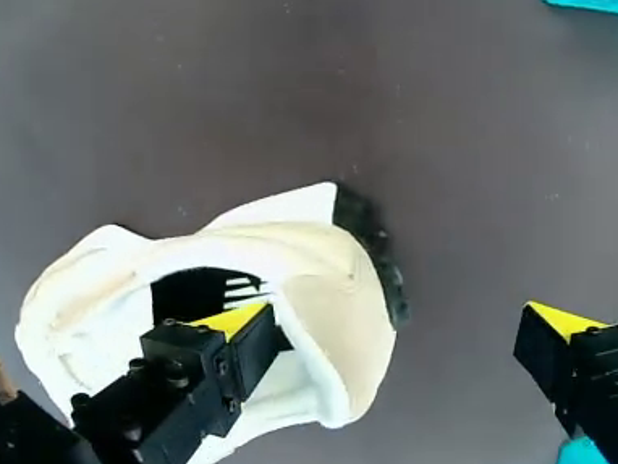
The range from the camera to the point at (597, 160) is seventeen centimetres.
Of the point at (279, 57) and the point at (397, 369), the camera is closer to the point at (279, 57).
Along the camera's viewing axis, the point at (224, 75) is nineteen centimetres out.
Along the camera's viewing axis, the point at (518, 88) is seventeen centimetres out.
